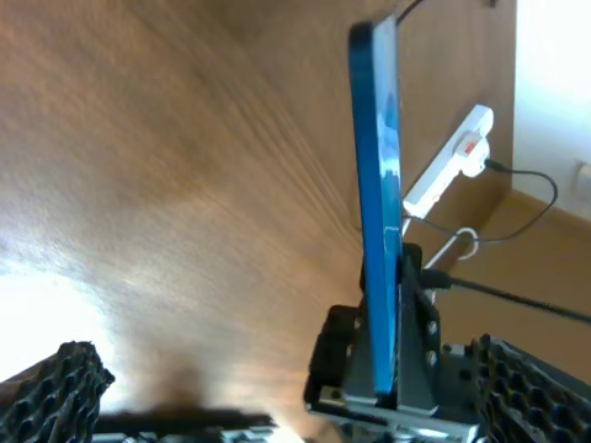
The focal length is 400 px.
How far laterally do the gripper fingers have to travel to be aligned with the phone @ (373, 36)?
Approximately 2.3 cm to the right.
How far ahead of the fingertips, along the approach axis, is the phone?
About 5.1 cm along the axis.
